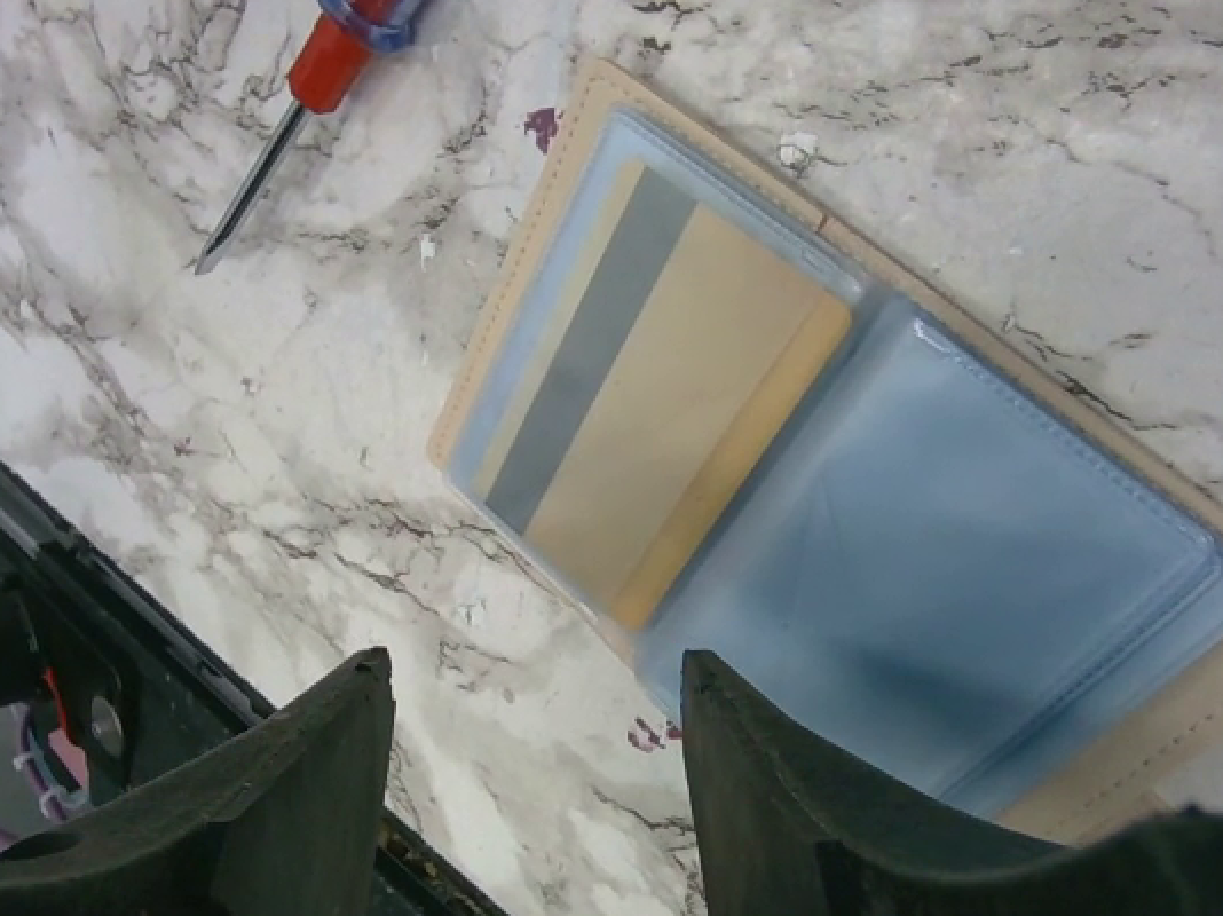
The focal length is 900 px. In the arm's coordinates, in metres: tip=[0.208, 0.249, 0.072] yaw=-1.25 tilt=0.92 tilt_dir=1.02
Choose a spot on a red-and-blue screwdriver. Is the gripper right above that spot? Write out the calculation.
Red-and-blue screwdriver: at (328, 56)
Spot straight below the gripper: (697, 606)
Offset right in the image: about -0.092 m
Offset up in the image: about 0.121 m
Image right, in the arm's axes = (cos(yaw), sin(yaw)) = (cos(-1.25), sin(-1.25)) = (0.315, -0.949)
Image up, in the arm's axes = (-sin(yaw), cos(yaw)) = (0.949, 0.315)
Move = offset right * image right + offset up * image up = -0.092 * (0.315, -0.949) + 0.121 * (0.949, 0.315) = (0.086, 0.125) m
Target = tip + move = (0.208, 0.249) + (0.086, 0.125) = (0.294, 0.374) m
Distance to move = sqrt(0.086^2 + 0.125^2) = 0.152 m
Lined up (within 0.02 m)? 0.152 >= 0.02, so no
